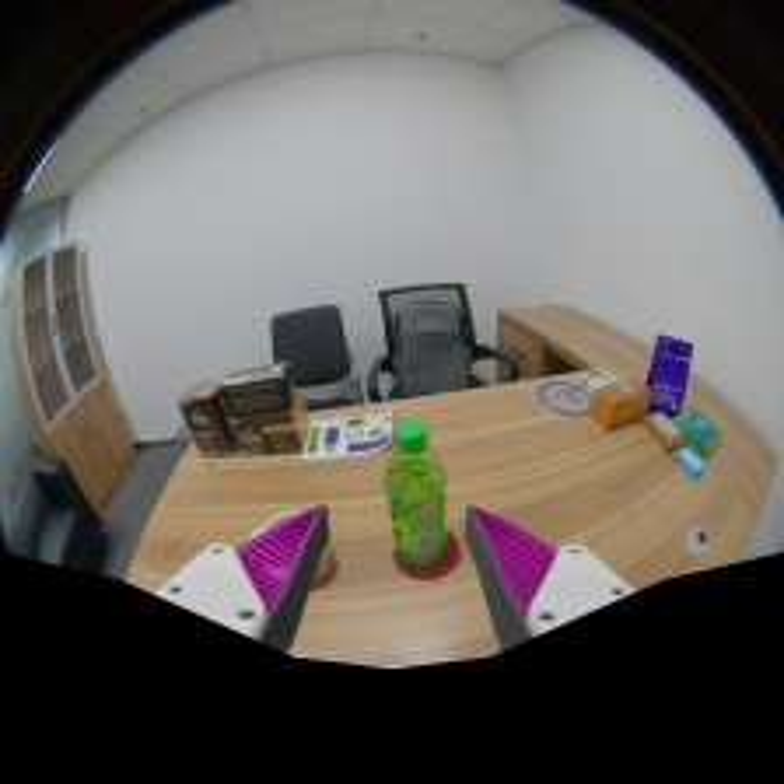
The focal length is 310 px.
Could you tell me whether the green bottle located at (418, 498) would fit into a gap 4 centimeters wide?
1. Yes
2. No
2
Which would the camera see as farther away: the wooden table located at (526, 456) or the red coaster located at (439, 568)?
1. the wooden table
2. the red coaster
1
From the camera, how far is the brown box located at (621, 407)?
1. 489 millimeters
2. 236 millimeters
1
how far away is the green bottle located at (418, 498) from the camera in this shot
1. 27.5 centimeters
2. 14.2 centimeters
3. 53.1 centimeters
1
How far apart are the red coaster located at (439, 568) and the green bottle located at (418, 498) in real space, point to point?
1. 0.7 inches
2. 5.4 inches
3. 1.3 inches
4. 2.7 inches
2
